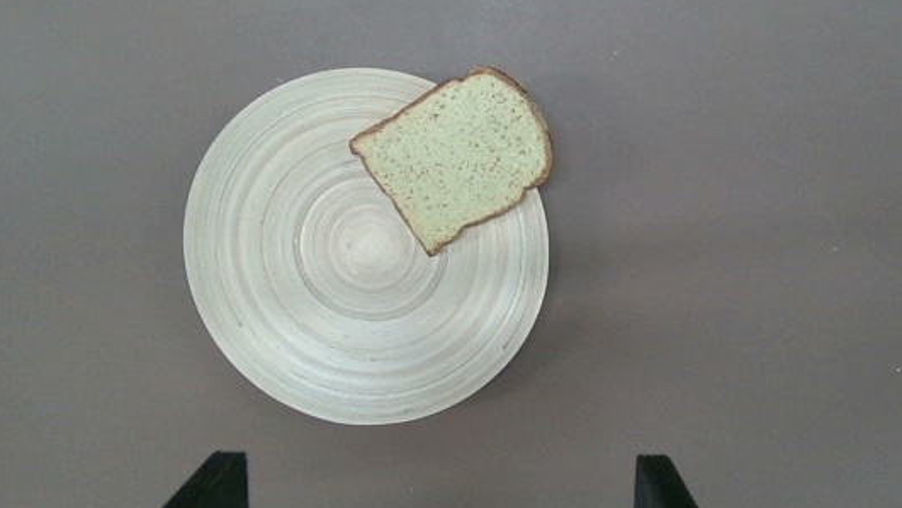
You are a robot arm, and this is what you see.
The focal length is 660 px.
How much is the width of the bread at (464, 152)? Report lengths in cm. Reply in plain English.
I'd estimate 14.1cm.
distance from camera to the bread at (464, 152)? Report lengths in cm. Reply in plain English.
50.8cm from the camera.
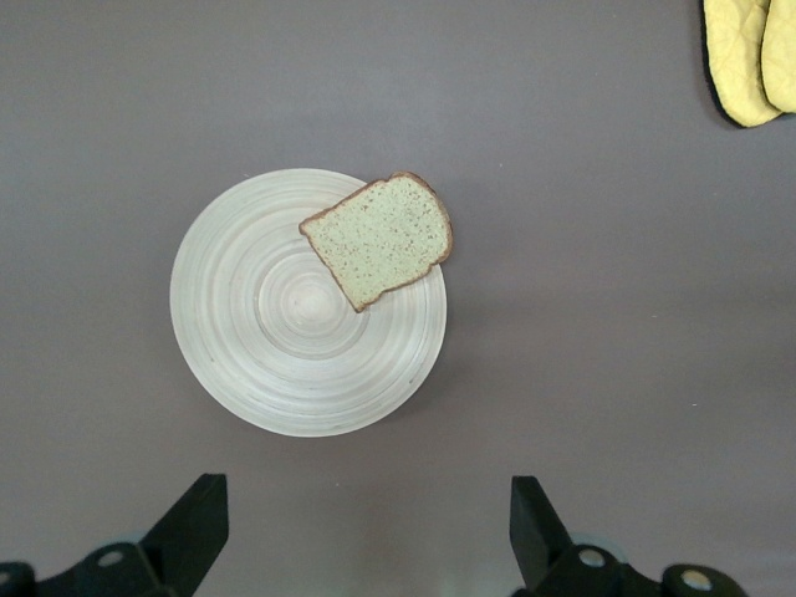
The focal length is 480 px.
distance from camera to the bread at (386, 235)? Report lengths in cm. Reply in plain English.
49.4cm from the camera.
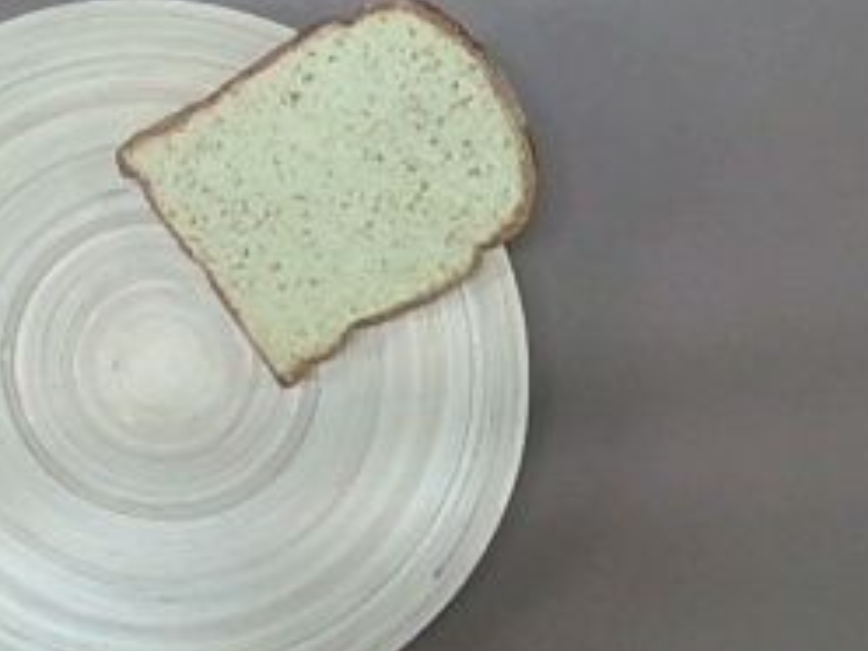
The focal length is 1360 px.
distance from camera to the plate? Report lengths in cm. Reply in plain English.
57.4cm from the camera.
